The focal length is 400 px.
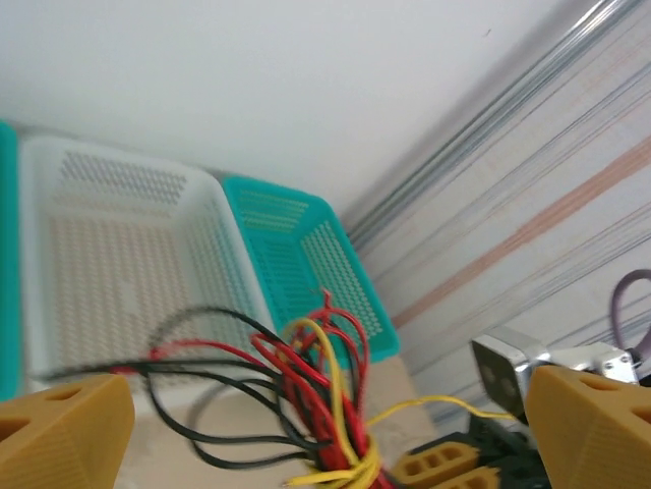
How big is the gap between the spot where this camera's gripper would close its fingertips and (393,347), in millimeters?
608

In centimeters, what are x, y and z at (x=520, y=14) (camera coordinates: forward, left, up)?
(73.3, -37.2, 42.4)

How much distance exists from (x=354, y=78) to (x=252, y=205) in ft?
0.964

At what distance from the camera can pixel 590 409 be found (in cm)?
7.2

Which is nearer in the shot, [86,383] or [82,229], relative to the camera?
[86,383]

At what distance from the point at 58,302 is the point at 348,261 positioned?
0.477m

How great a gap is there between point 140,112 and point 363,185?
553 mm

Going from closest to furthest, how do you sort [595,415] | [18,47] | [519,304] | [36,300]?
[595,415]
[36,300]
[18,47]
[519,304]

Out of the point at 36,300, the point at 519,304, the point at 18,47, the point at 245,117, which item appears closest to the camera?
the point at 36,300

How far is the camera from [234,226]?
1.954 ft

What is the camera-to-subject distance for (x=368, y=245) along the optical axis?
1029mm

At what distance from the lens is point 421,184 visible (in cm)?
92.9

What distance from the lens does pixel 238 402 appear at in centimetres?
54.3

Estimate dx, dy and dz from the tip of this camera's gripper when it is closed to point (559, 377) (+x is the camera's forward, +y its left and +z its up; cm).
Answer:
(-1.2, -4.9, 0.6)

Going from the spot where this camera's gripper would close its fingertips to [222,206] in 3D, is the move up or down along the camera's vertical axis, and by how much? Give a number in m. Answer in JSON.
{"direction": "up", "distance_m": 0.089}

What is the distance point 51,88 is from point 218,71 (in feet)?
0.754

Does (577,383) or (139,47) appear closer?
(577,383)

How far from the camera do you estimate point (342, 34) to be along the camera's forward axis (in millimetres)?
632

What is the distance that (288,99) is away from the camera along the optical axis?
70.1 centimetres

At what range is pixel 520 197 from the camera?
78.3 centimetres

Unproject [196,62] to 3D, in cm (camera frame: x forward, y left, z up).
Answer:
(58.5, 18.5, 26.6)

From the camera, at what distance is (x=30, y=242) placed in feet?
1.260

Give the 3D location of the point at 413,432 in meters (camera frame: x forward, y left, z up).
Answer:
(0.732, -0.171, -0.353)

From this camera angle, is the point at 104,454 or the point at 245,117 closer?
the point at 104,454

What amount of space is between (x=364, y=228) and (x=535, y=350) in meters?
0.822

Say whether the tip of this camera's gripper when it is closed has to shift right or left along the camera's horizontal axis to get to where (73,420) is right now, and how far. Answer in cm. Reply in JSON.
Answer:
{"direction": "left", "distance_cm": 4.8}

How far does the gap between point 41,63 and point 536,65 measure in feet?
2.748
